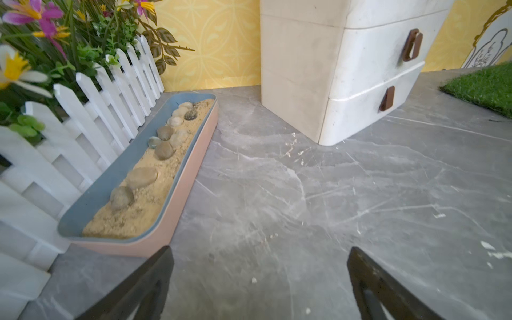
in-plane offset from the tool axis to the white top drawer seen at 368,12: right: 0.116 metres, then up: 0.128 metres
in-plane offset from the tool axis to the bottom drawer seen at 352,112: right: 0.146 metres, then up: 0.019 metres
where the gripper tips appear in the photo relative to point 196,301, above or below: above
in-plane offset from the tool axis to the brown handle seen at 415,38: right: 0.223 metres, then up: 0.113 metres
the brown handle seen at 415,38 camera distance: 0.252 metres
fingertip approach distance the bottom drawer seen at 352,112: 0.209 metres
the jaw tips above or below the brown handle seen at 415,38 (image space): below
